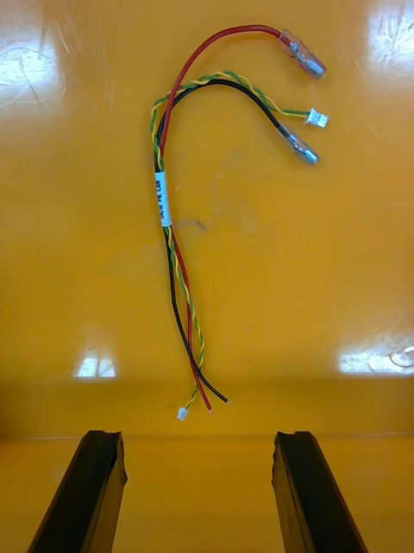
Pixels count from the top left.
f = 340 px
(1) What's the range from the camera to the spot at (x=228, y=266)? No need to be exact. Tell me briefly.
Solution: Depth: 164mm.
(2) Say the depth of the spot at (x=84, y=243). No need to be exact. Tell me briefly.
Solution: Approximately 162mm.
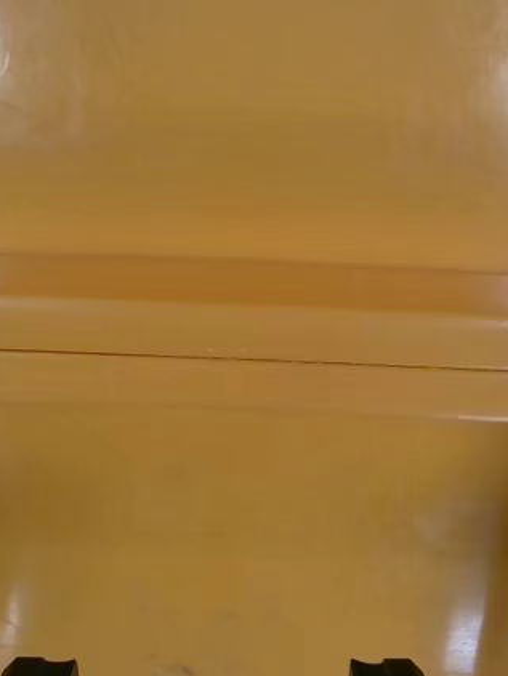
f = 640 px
(3) What's the range from the camera to the spot at (x=313, y=671)? No need to be exact. Tell me briefly.
Solution: Depth: 273mm.
(4) Say the depth of the spot at (x=45, y=221). No need to be exact. Tell me briefly.
Solution: Approximately 228mm.
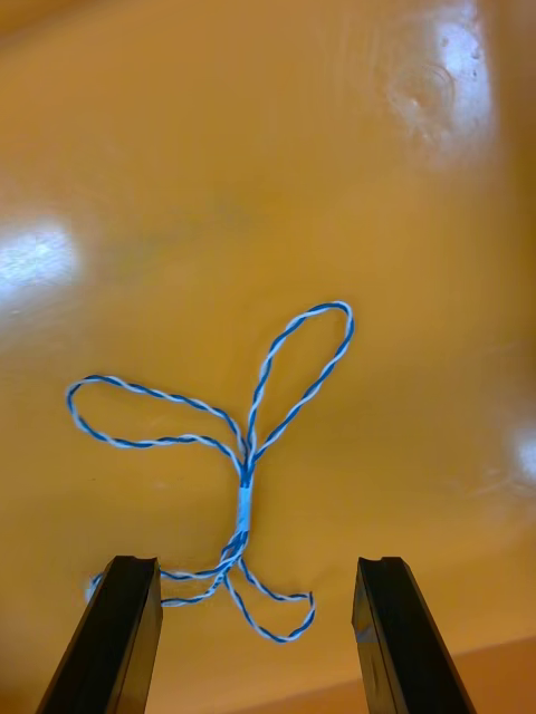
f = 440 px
(5) What's the range from the camera to the spot at (x=300, y=20)? No need to be exact. Tell me briefly.
Solution: Depth: 117mm.
(6) Say the depth of the spot at (x=279, y=696). No need to be exact. Tell me briefly.
Solution: Approximately 196mm.
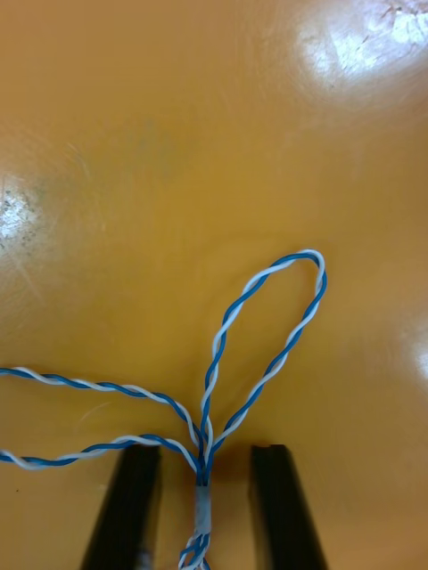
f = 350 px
(7) What's the range from the camera to the spot at (x=117, y=405)? No need to be exact. Tell me briefly.
Solution: Depth: 98mm.
(8) Say the depth of the spot at (x=35, y=230). No need to be exact. Tell me briefly.
Solution: Approximately 83mm.
